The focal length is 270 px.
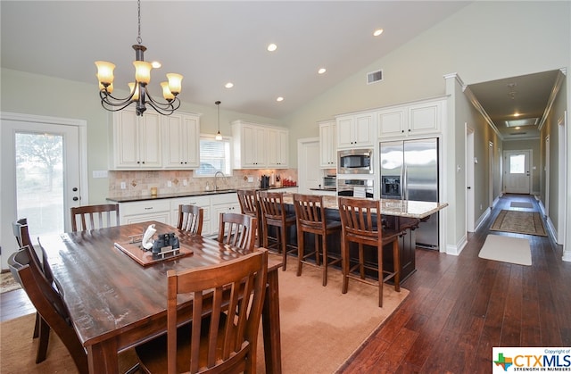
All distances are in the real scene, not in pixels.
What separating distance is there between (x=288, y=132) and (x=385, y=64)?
2.78 meters

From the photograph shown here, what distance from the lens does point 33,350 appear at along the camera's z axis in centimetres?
210

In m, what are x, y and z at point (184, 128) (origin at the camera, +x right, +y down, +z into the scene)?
(-1.88, -1.09, 5.02)

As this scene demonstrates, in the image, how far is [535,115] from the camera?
7297mm

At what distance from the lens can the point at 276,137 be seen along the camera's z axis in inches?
268

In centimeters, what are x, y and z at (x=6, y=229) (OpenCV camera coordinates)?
(-361, 56, 351)

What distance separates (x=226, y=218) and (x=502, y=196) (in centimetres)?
1360

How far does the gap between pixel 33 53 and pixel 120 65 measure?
923 millimetres

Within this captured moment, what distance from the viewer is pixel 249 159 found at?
615cm

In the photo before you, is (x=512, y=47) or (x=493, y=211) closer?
(x=512, y=47)

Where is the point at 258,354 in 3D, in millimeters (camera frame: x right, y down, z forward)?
(-204, 1256, 2025)

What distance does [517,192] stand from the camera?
40.5 feet

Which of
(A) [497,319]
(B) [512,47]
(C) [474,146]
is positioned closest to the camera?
(A) [497,319]

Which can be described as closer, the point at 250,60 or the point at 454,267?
the point at 454,267

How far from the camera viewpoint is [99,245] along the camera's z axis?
212 centimetres

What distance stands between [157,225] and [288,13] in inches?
127

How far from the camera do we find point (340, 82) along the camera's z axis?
6.24m

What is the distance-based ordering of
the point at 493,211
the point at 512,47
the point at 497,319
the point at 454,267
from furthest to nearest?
the point at 493,211, the point at 512,47, the point at 454,267, the point at 497,319

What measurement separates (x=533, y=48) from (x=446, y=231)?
3.08 metres

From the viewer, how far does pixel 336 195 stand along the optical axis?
5809 millimetres

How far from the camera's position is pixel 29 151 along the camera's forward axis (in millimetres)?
3695

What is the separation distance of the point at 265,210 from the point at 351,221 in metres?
1.31

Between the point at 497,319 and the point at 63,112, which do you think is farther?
the point at 63,112
